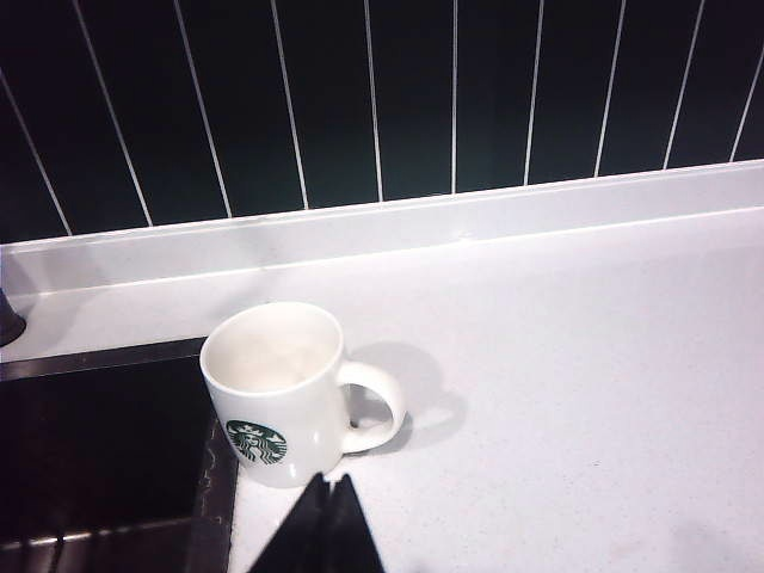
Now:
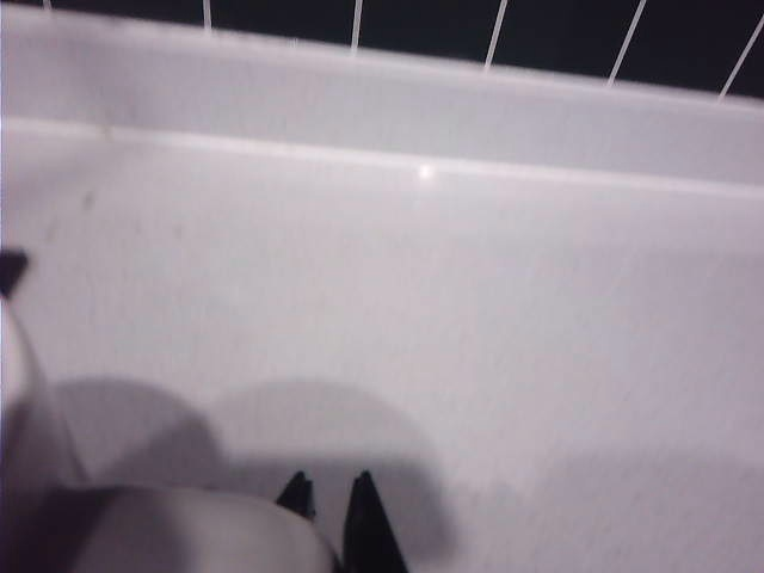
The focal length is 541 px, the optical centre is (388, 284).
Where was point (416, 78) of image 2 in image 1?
[416, 210]
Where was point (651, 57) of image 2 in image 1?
[546, 170]
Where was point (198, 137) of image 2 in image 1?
[308, 263]
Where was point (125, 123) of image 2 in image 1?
[271, 263]
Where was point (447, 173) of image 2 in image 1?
[444, 255]
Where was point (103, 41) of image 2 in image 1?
[259, 227]
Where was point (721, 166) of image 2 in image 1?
[609, 218]
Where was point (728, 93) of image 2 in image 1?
[601, 177]
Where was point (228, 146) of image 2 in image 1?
[324, 264]
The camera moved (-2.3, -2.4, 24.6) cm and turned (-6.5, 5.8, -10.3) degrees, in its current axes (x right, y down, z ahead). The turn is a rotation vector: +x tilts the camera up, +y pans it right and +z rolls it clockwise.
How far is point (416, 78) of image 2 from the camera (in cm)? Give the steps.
Same point in image 1: (416, 210)
Lens distortion: small
Without the rotation = (416, 210) rotated by (6.5, -5.8, 10.3) degrees = (380, 148)
Shift in y = 148 - 78 = 70 px
Pixels from centre = 148 - 284 = -136 px
Depth = (focal length * move down - pixels from centre * move ahead) / shift = (541 * (-2.4) - (-136) * 24.6) / 70 = (-1298.4 - (-3345.6)) / 70 = 2047.2 / 70 = 29.2 cm
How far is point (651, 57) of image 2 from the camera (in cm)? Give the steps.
Same point in image 1: (546, 170)
Lens distortion: small
Without the rotation = (546, 170) rotated by (6.5, -5.8, 10.3) degrees = (515, 134)
Shift in x = 515 - 651 = -136 px
Pixels from centre = 515 - 388 = 127 px
Depth = (focal length * move right - pixels from centre * move ahead) / shift = (541 * (-2.3) - 127 * 24.6) / (-136) = (-1244.3 - 3124.2) / (-136) = -4368.5 / (-136) = 32.1 cm
